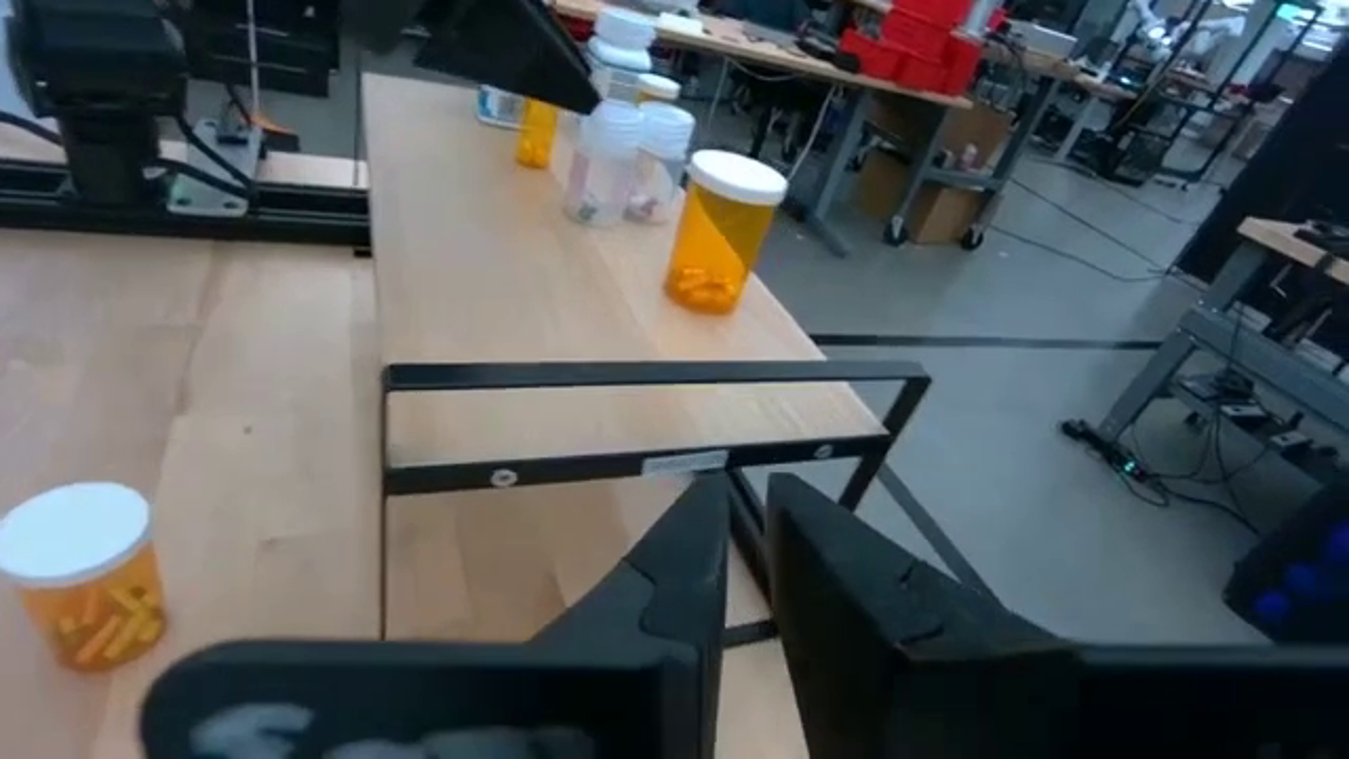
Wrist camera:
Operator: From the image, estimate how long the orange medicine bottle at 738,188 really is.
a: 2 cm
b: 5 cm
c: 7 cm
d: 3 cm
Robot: c
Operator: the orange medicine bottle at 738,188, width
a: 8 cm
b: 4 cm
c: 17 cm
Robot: b
